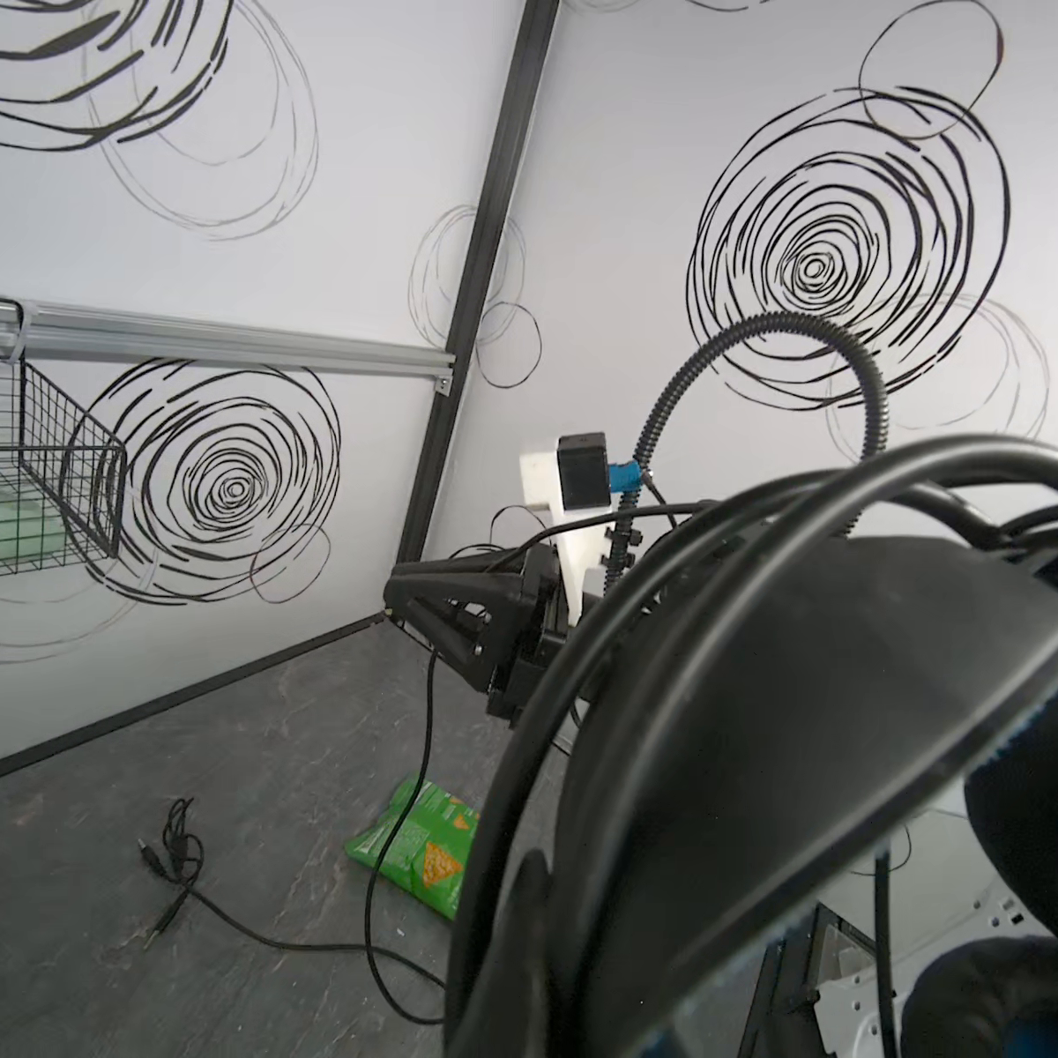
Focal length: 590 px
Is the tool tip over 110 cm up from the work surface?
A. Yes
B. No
B.
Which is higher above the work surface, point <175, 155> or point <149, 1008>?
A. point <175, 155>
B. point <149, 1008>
A.
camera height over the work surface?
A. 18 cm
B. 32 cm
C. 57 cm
C.
